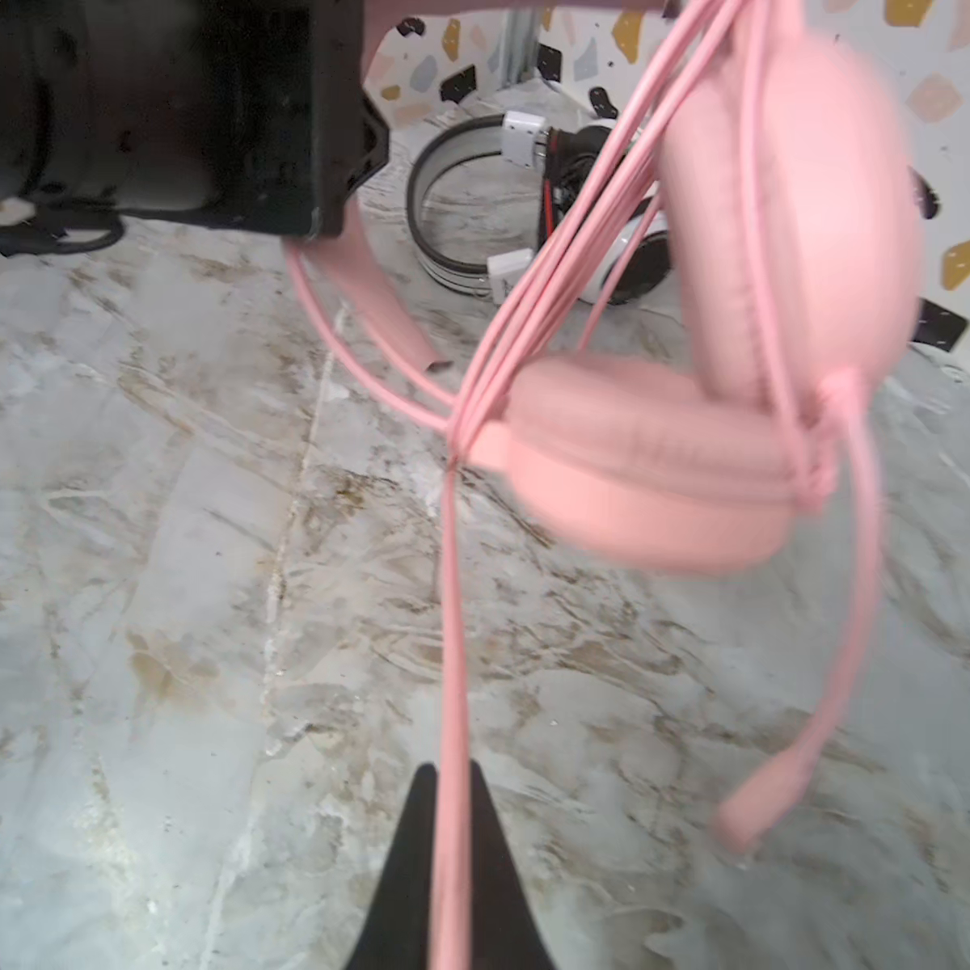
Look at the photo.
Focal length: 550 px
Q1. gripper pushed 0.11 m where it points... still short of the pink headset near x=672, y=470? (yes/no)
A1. no

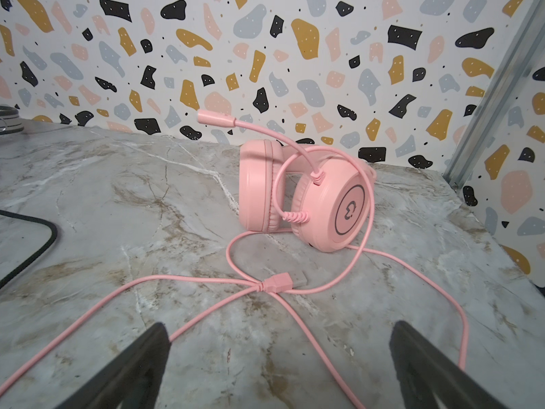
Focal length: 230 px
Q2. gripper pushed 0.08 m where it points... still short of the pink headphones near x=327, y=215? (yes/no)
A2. yes

